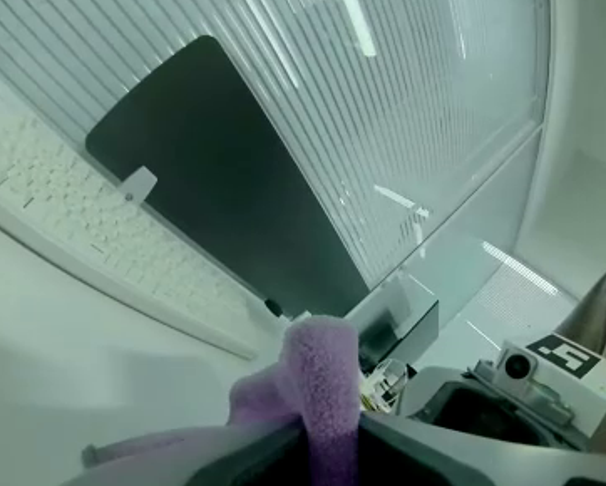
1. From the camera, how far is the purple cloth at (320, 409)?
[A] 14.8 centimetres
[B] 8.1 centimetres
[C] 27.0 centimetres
[B] 8.1 centimetres
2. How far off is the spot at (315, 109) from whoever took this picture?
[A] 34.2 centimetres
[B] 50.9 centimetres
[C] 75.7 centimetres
[B] 50.9 centimetres
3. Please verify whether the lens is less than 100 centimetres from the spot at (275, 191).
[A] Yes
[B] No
[A] Yes
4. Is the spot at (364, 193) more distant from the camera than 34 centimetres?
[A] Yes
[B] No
[A] Yes
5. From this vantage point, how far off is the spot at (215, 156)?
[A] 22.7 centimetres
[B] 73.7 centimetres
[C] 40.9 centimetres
[C] 40.9 centimetres
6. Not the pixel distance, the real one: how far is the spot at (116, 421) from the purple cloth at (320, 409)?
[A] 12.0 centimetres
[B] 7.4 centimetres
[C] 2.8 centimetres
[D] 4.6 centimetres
[A] 12.0 centimetres
